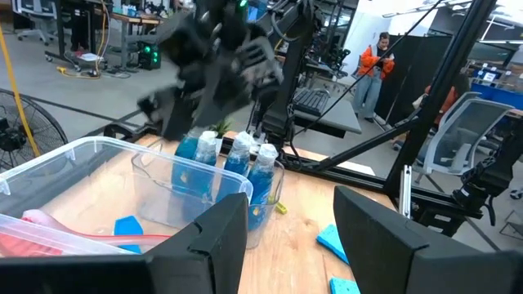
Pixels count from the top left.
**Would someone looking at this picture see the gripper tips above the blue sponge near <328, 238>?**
yes

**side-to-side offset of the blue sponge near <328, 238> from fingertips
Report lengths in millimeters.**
right: 114 millimeters

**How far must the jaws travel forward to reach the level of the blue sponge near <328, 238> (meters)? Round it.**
0.33 meters

